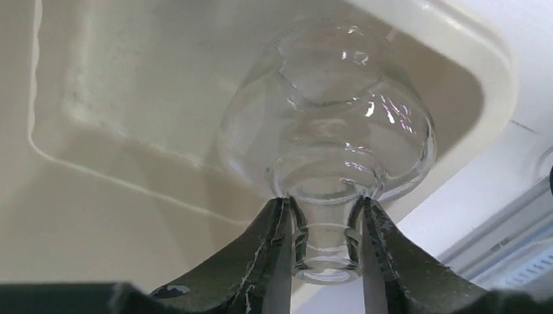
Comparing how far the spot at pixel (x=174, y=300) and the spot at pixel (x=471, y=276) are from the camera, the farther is the spot at pixel (x=471, y=276).
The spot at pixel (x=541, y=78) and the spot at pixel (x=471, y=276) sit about 27.9 cm from each other.
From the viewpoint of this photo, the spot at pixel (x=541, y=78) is 28.7 cm away.
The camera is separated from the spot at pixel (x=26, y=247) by 32.5 cm.
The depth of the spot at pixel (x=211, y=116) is 36.1 cm.
